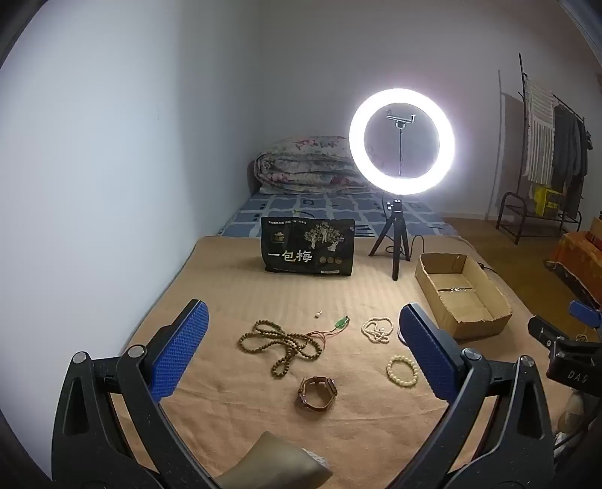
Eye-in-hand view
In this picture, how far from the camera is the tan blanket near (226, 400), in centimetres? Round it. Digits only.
28

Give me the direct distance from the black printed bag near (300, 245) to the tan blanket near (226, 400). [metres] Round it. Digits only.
0.40

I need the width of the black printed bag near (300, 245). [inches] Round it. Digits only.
6

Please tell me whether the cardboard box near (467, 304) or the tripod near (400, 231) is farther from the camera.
tripod

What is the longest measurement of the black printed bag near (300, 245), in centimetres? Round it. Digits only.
23

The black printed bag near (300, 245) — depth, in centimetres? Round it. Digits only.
58

